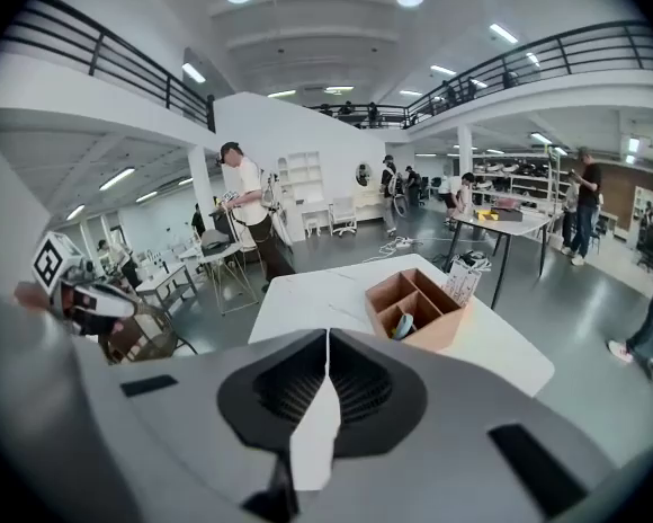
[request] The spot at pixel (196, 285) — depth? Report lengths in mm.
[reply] Its depth is about 2617 mm.
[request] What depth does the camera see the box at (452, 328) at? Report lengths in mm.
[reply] The depth is 305 mm.
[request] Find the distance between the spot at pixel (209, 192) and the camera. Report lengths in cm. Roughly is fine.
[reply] Close to 288 cm.
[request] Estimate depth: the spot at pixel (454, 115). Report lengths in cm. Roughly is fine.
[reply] Close to 259 cm.
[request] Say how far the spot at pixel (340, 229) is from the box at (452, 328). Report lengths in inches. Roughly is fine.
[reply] Just about 138 in.
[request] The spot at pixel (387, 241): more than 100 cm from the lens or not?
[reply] yes
